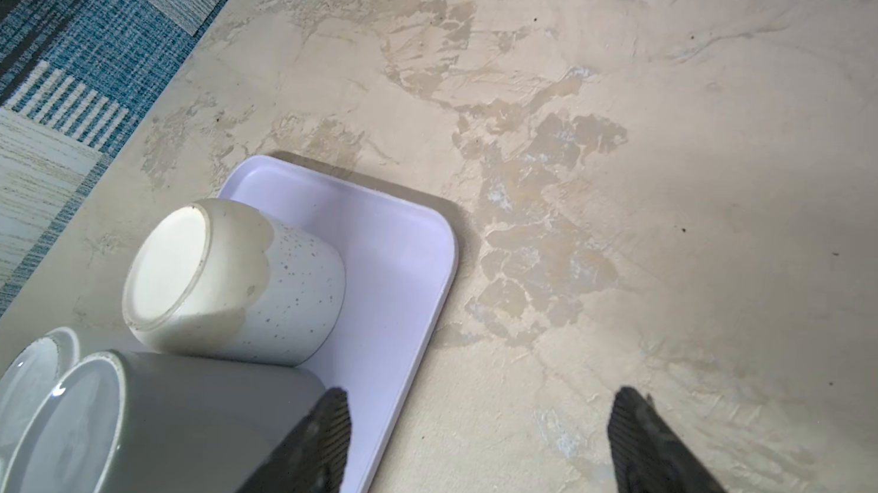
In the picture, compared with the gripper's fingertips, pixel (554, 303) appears higher.
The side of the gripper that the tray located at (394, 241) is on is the left.
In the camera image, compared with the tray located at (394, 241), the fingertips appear lower.
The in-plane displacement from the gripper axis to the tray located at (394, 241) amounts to 5.8 centimeters to the left and 7.2 centimeters down.
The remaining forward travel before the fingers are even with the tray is 17.6 centimeters.
